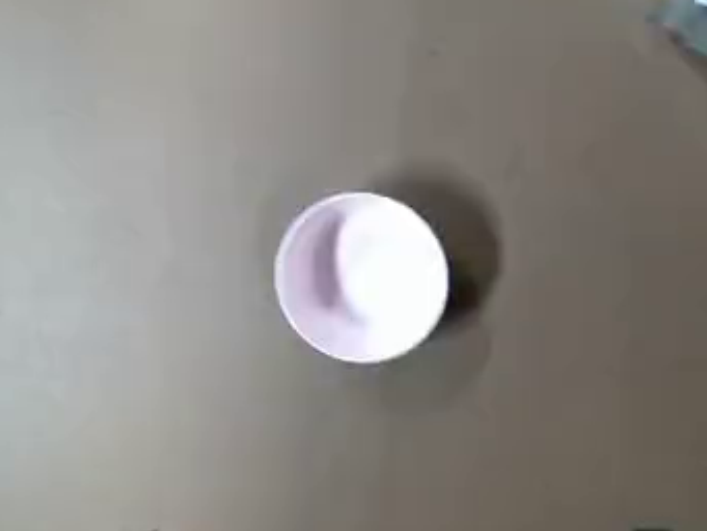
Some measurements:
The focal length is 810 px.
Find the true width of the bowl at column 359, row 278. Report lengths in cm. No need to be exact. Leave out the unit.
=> 12
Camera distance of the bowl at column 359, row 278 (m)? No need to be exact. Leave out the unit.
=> 0.60
